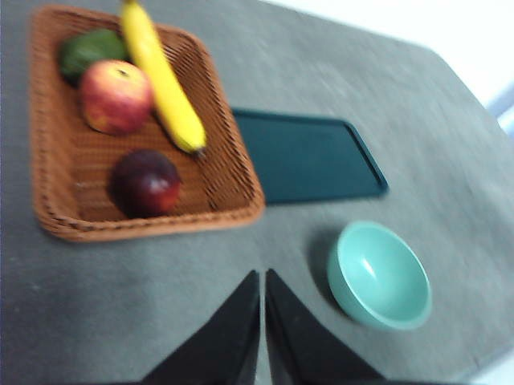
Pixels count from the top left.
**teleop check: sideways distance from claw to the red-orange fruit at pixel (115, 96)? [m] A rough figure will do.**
I need to move sideways to line up with the red-orange fruit at pixel (115, 96), and the move is 0.14 m to the left.

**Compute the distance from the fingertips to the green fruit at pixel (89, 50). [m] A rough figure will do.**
Straight-line range from the fingertips to the green fruit at pixel (89, 50): 0.36 m.

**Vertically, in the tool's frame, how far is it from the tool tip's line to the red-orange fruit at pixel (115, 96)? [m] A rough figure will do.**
The gripper's vertical error to the red-orange fruit at pixel (115, 96), expressed in its own frame, is 0.03 m up.

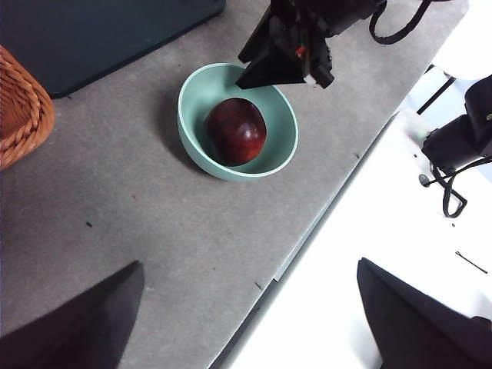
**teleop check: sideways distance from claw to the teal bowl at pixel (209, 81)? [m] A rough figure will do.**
I need to move sideways to line up with the teal bowl at pixel (209, 81), and the move is 0.04 m to the left.

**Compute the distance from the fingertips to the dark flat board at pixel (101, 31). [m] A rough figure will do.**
Straight-line range from the fingertips to the dark flat board at pixel (101, 31): 0.34 m.

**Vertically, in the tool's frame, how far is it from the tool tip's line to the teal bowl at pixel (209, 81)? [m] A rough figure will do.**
The gripper's vertical error to the teal bowl at pixel (209, 81), expressed in its own frame, is 0.05 m up.

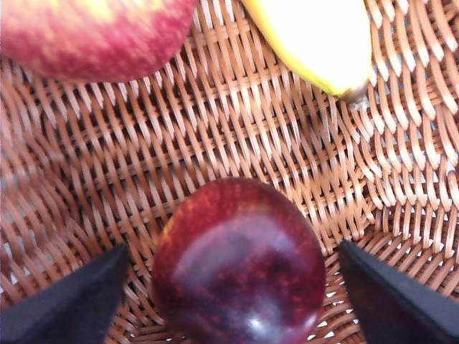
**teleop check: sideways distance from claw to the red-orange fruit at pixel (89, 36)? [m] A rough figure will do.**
I need to move sideways to line up with the red-orange fruit at pixel (89, 36), and the move is 0.04 m to the left.

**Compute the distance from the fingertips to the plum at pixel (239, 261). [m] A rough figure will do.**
Straight-line range from the fingertips to the plum at pixel (239, 261): 0.03 m.

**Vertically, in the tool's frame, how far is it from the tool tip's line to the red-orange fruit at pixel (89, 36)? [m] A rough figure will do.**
The gripper's vertical error to the red-orange fruit at pixel (89, 36), expressed in its own frame, is 0.07 m up.

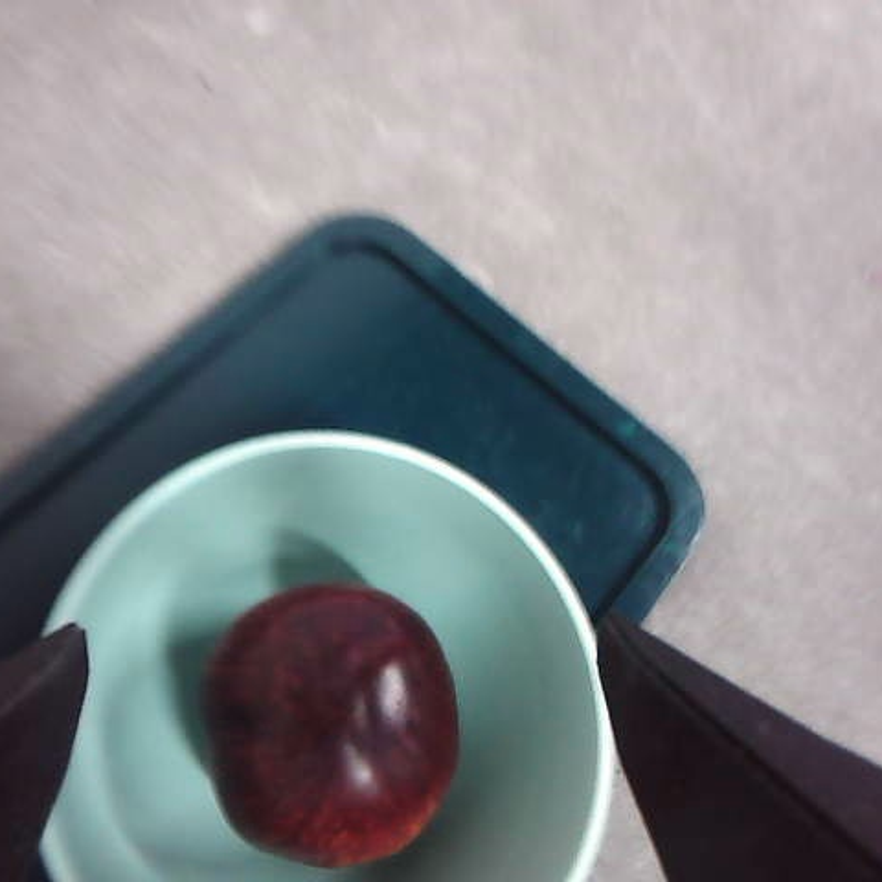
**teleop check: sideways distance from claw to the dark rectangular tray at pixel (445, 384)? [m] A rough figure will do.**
I need to move sideways to line up with the dark rectangular tray at pixel (445, 384), and the move is 0.03 m to the right.

